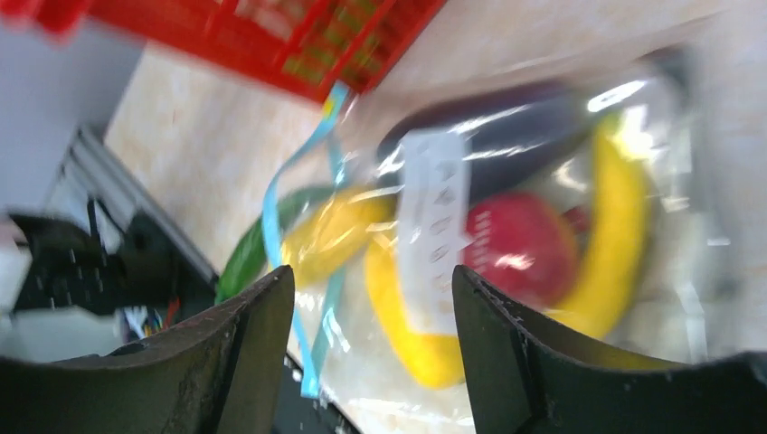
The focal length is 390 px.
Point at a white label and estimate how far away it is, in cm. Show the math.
Location: (432, 212)
Edge pixels: (430, 333), (435, 131)
Apparent size = sqrt((435 - 430)^2 + (333 - 131)^2) = 202 px
Physical size: about 11.9 cm
Distance = focal length * physical size / apparent size = 390 * 11.9 / 202 = 23.0 cm
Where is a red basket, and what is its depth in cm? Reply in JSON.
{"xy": [302, 44], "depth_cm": 24.7}
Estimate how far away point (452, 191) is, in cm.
22.0
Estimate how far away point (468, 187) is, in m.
0.218
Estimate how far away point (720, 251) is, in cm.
22.6
